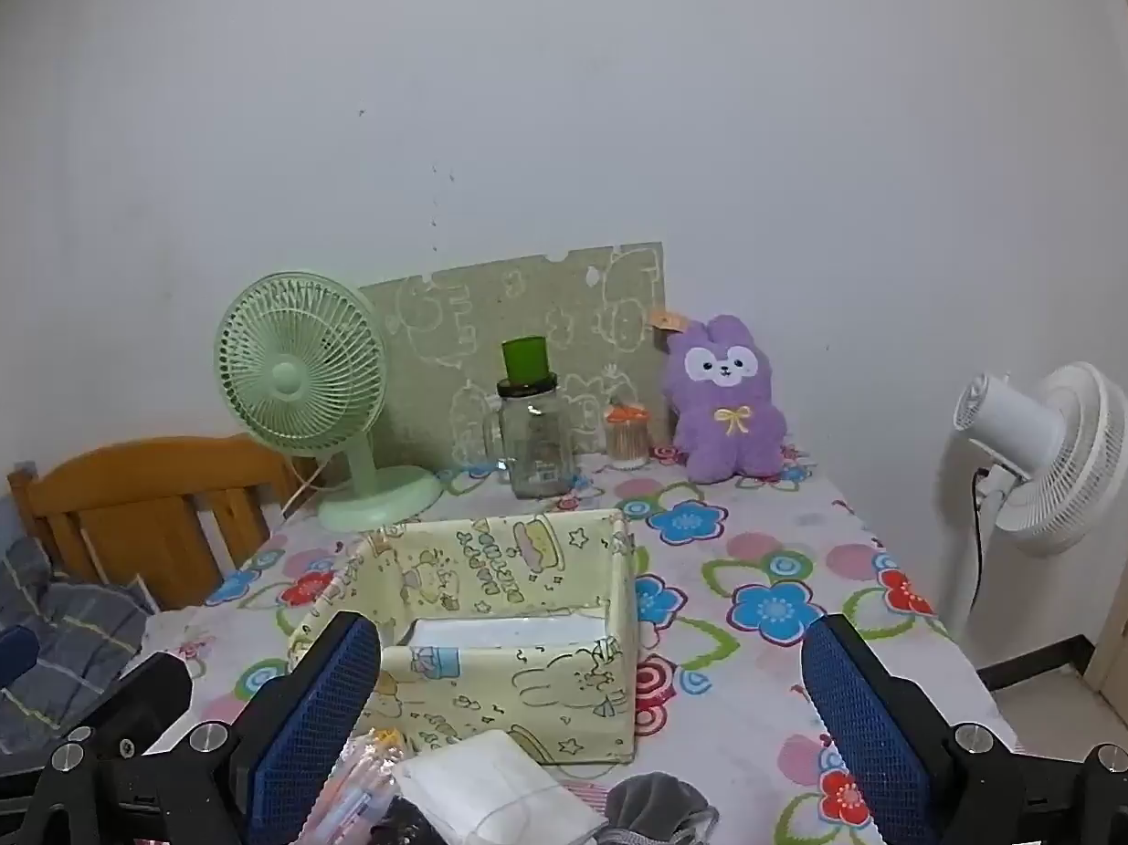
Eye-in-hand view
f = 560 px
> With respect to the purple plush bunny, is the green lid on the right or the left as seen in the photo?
Left
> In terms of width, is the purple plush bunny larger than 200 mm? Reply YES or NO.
NO
